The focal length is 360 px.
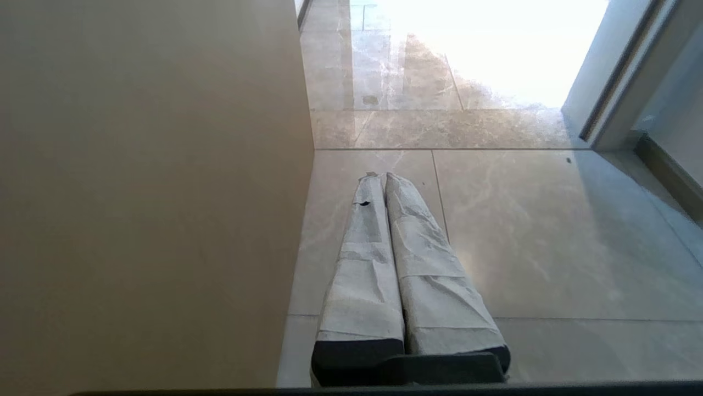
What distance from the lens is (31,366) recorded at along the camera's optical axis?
0.193m

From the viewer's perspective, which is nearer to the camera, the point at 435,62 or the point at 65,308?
the point at 65,308

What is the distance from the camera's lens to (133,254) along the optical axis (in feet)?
0.907

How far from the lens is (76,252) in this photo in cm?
22.3

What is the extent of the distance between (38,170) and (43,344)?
97mm

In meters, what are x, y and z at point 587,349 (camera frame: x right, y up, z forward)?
(0.483, -0.298, 0.733)

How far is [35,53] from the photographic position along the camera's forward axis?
19.6 centimetres

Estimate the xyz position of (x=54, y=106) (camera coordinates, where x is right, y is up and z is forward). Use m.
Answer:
(-0.173, 0.056, 0.207)

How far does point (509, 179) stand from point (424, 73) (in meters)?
0.716

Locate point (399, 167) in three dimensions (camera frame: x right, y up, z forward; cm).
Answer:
(14.8, 11.6, 114.4)

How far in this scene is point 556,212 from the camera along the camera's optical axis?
0.994 metres

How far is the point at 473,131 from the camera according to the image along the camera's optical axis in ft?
4.154

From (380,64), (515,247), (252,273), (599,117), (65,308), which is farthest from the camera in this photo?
(380,64)

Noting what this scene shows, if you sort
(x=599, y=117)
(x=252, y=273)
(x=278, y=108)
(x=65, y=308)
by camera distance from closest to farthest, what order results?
(x=65, y=308) → (x=252, y=273) → (x=278, y=108) → (x=599, y=117)

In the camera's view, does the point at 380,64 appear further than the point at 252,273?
Yes

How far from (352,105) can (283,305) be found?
900 mm

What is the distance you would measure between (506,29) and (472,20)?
0.210 m

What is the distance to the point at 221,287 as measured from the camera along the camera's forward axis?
444 mm

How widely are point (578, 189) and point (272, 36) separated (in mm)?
942

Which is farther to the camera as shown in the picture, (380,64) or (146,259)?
(380,64)

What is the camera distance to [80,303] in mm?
225

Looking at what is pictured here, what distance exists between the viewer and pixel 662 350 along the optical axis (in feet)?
2.392

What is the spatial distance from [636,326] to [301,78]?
3.262 feet
